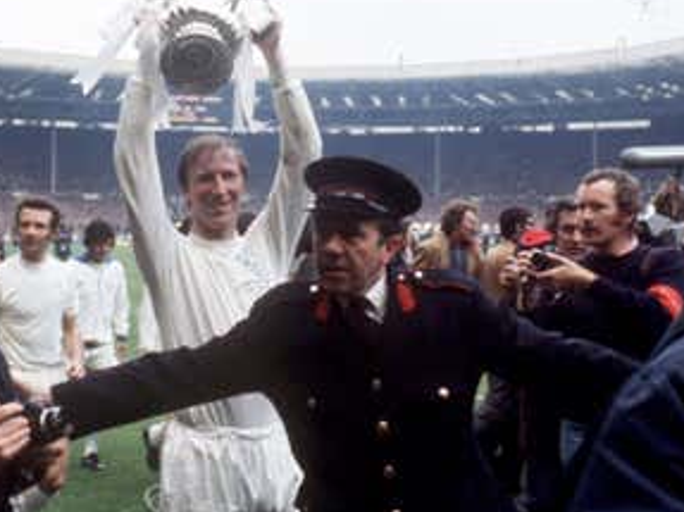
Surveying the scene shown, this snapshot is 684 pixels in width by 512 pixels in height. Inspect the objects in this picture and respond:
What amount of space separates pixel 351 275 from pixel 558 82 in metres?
47.8

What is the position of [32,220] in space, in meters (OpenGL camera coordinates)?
(-2.08, 0.24, -6.29)

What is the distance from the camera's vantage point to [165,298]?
3.66 metres

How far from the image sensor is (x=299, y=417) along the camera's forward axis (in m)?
2.83

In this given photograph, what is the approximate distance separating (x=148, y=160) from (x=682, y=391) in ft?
7.45

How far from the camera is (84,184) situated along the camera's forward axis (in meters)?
55.9

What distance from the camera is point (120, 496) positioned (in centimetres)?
734

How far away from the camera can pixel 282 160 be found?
12.4 ft

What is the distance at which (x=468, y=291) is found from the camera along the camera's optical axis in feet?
9.49

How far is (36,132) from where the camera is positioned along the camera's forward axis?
5587 cm

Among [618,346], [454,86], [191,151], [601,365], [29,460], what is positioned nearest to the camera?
[29,460]

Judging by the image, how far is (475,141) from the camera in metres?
58.4

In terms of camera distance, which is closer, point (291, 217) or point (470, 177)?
point (291, 217)

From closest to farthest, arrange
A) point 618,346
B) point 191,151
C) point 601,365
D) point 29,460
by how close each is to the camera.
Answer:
point 29,460
point 601,365
point 191,151
point 618,346

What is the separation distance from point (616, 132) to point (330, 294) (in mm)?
53248

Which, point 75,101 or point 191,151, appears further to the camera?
point 75,101

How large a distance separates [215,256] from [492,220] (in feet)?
168

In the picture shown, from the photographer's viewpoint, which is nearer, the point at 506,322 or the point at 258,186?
the point at 506,322

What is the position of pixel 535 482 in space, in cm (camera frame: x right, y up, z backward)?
(107, -126, -558)

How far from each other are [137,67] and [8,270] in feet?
13.4

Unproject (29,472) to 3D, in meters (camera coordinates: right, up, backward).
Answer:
(-0.79, -0.55, -2.41)

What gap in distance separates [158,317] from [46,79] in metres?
47.4

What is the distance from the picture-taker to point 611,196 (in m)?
5.18
